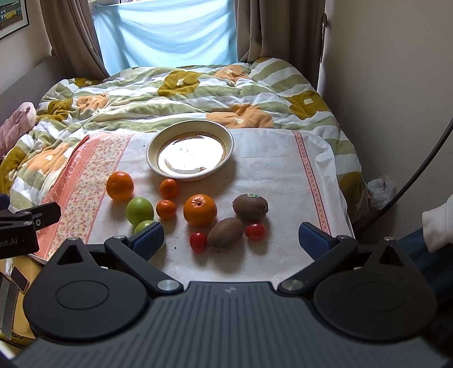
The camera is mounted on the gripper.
From the image, the width of the orange at 200,209 is estimated at 5.8 cm.
In camera coordinates, the labelled kiwi at 250,207 has a depth of 34.9 cm.
Measured across, the labelled kiwi at 250,207 comes to 5.9 cm.
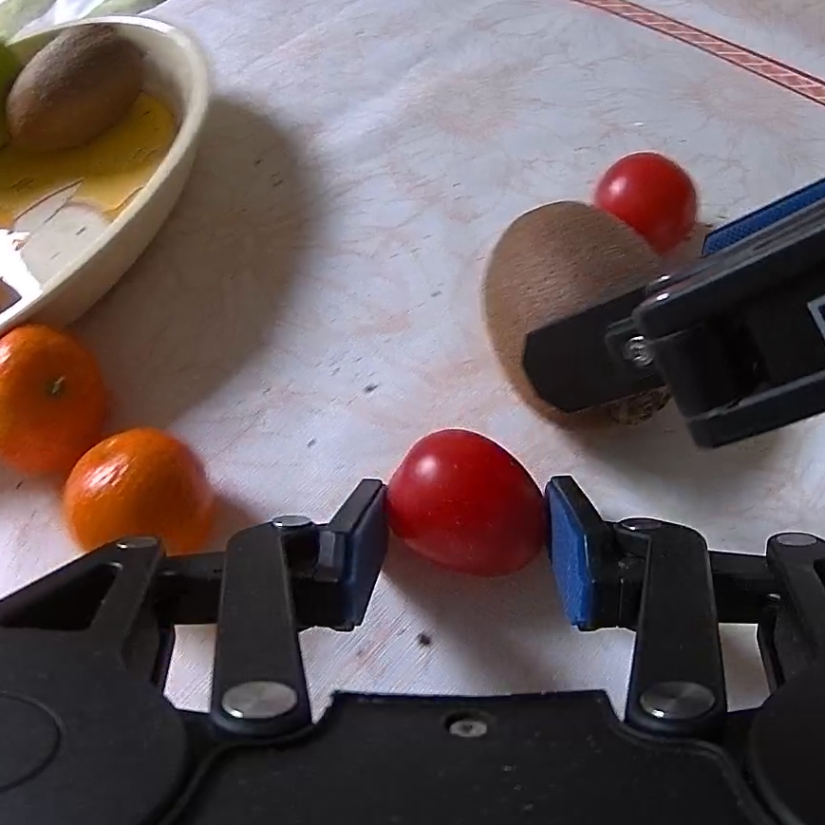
From the image, the width of the small red tomato at 466,506 is estimated at 3.4 cm.
In camera coordinates, the small red tomato at 466,506 has a depth of 13.5 cm.
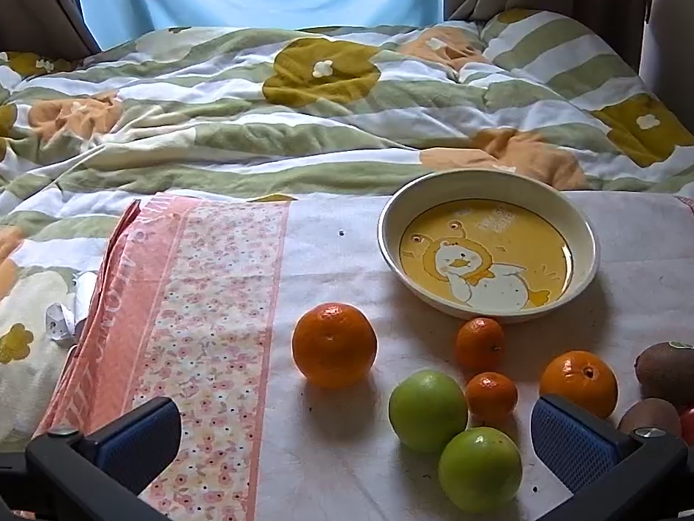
From the image, the width of the orange fruit at 333,342 is estimated at 6.1 cm.
In camera coordinates, the green fruit at 427,404 has a depth of 34.3 cm.
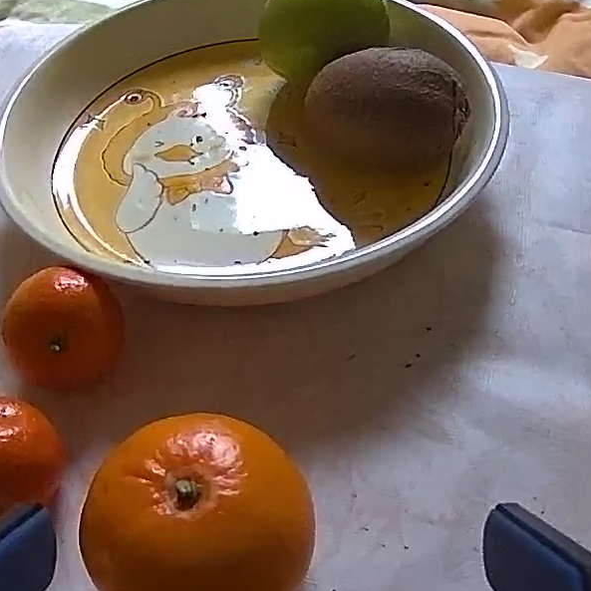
From the image, the width of the kiwi at 394,108 is estimated at 6.2 cm.
In camera coordinates, the orange at 194,513 has a depth of 16.5 cm.
